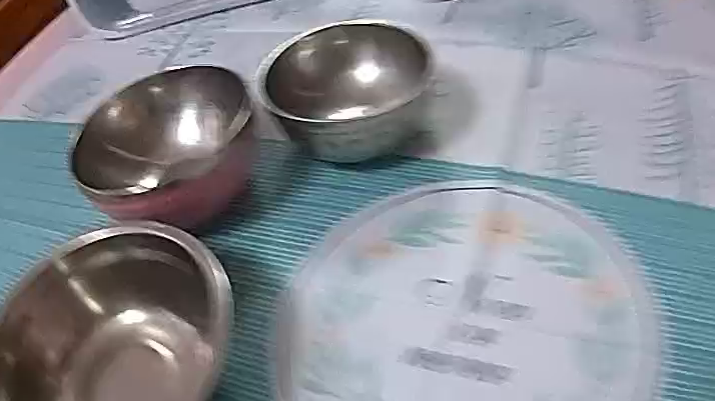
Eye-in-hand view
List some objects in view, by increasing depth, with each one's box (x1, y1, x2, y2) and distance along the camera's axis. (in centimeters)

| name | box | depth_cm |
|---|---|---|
| stainless steel bowl | [71, 66, 251, 201] | 37.8 |
| stainless steel bowl | [257, 20, 434, 163] | 39.4 |

